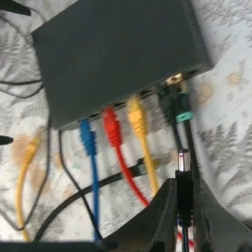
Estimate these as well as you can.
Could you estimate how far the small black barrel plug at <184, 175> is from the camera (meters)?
Close to 0.136 meters.
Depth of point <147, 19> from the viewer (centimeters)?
The camera is 26.1 centimeters from point <147, 19>.
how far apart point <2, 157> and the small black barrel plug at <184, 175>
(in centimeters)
Straight line: 31.9 centimeters.
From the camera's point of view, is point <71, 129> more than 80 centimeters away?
no
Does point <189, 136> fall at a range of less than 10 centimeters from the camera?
no
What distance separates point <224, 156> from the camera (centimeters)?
I'd say 24.7 centimeters.
